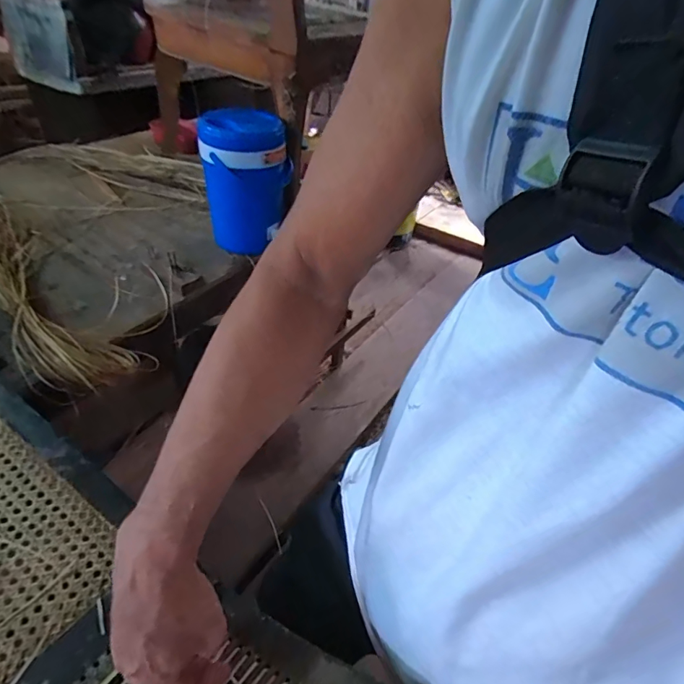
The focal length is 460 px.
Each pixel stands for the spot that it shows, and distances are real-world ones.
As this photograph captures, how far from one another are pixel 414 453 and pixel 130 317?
0.698 metres

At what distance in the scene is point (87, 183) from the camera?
1.144 meters

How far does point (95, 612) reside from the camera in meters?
0.434

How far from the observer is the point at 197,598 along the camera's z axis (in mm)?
319

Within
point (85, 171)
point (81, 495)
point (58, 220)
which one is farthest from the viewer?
point (85, 171)

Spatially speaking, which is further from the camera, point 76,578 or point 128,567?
point 76,578

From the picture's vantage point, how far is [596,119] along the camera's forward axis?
0.492 ft

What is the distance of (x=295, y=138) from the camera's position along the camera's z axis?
0.945 m

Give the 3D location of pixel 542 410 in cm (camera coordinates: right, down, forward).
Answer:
(9.2, 3.1, 21.1)

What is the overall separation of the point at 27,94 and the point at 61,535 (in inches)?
79.49

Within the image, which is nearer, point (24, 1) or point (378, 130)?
point (378, 130)

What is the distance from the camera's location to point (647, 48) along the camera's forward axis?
0.132 metres

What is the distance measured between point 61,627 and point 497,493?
0.422 metres

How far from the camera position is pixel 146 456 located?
3.961 ft

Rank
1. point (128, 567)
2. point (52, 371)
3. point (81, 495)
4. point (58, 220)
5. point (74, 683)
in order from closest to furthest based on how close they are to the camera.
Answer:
point (128, 567)
point (74, 683)
point (81, 495)
point (52, 371)
point (58, 220)

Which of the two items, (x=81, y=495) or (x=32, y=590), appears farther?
(x=81, y=495)

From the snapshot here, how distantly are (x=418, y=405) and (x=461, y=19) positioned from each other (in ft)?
0.605

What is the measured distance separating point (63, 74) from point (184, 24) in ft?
2.923

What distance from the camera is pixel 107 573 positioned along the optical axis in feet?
1.502

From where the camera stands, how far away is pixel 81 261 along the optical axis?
3.115 feet

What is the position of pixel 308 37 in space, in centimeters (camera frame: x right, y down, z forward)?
(-6.3, -56.6, 86.3)

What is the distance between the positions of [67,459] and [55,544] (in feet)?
0.321

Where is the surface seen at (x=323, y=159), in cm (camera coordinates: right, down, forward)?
(-1.1, -11.1, 28.4)
